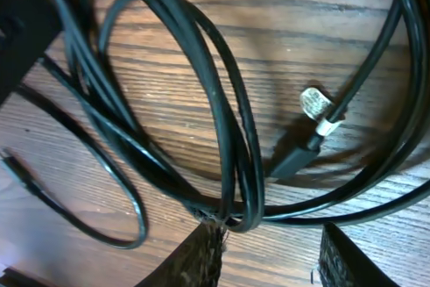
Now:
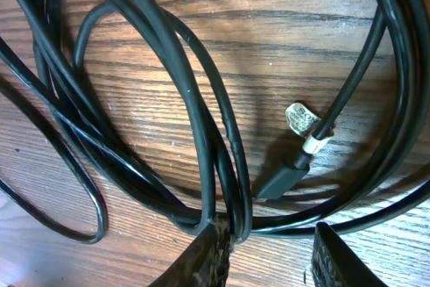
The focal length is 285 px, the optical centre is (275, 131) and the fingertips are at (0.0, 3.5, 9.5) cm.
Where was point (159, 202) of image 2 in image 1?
[170, 186]
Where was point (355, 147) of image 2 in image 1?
[364, 131]
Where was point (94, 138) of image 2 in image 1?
[115, 125]
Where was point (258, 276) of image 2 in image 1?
[263, 255]
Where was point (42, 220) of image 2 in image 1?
[46, 202]
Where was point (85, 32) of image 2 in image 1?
[111, 18]
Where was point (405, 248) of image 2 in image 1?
[405, 227]
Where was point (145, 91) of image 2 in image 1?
[162, 74]
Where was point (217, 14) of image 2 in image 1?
[239, 1]
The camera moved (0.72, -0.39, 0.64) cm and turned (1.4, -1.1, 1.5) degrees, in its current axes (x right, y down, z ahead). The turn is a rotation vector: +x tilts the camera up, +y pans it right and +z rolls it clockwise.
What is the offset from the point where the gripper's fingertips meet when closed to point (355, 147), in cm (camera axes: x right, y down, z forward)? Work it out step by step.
Same point in image 1: (364, 131)
Lens distortion: small
With the camera's turn undone = (364, 131) rotated by (-1.4, 1.1, -1.5) degrees = (370, 136)
Disparity in x = 370 - 355 = 15 px
Pixels from centre = 370 - 275 = 95 px
Depth = (focal length * move right - pixels from centre * move ahead) / disparity = (285 * 0.72 - 95 * 0.64) / 15 = (205.2 - 60.8) / 15 = 144.4 / 15 = 9.6 cm
Right of the camera = (x - centre x) * depth / focal length = (355 - 275) * 9.6 / 285 = 2.7 cm
Down from the camera = (y - centre y) * depth / focal length = (147 - 131) * 9.6 / 285 = 0.5 cm
From the fingertips = (right, down, depth) - fingertips = (2.7, 0.5, 9.6) - (0.0, 3.5, 9.5) = (2.7, -3.0, 0.1) cm
Between the fingers? no
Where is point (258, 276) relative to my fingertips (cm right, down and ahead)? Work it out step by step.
Same point in image 1: (263, 255)
Lens distortion: small
With the camera's turn undone = (263, 255) rotated by (-1.4, 1.1, -1.5) degrees = (272, 264)
Disparity in x = 272 - 258 = 14 px
Pixels from centre = 272 - 275 = -3 px
Depth = (focal length * move right - pixels from centre * move ahead) / disparity = (285 * 0.72 - (-3) * 0.64) / 14 = (205.2 - (-1.92)) / 14 = 207.12 / 14 = 14.8 cm
Right of the camera = (x - centre x) * depth / focal length = (258 - 275) * 14.8 / 285 = -0.9 cm
Down from the camera = (y - centre y) * depth / focal length = (276 - 131) * 14.8 / 285 = 7.5 cm
From the fingertips = (right, down, depth) - fingertips = (-0.9, 7.5, 14.8) - (0.0, 3.5, 9.5) = (-0.9, 4.0, 5.3) cm
Between the fingers? no
